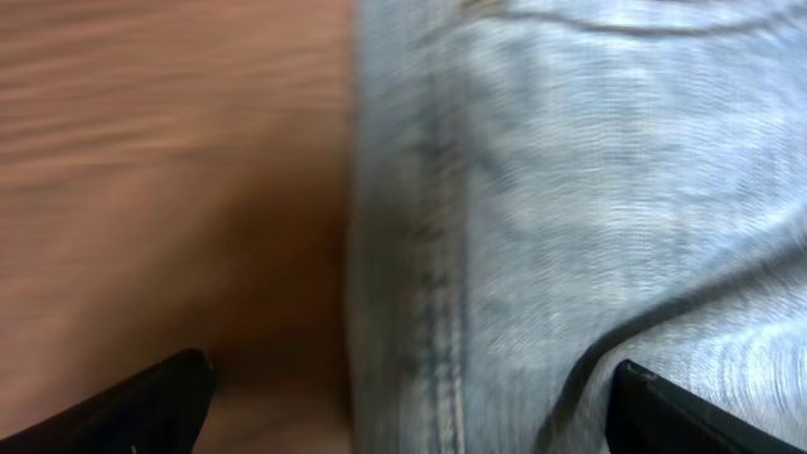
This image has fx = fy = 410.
- how far forward along the tool axis is the denim relative to the finger tips
I need it in centimeters.
- approximately 1.8 centimetres
- I need to line up with the denim. How far sideways (centimeters)?
- right by 4.3 centimetres
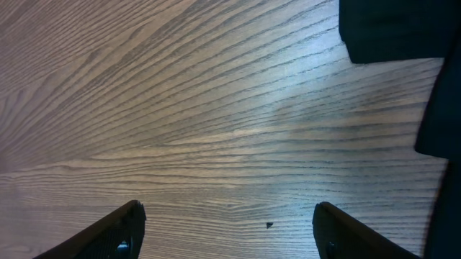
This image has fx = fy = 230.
- how far forward along the tool axis is the black cloth @ <392, 29> relative to the finger tips
I need it in centimeters.
- approximately 8.6 centimetres
- I need to line up with the black cloth @ <392, 29>. How far sideways (centimeters)?
- right by 10.2 centimetres
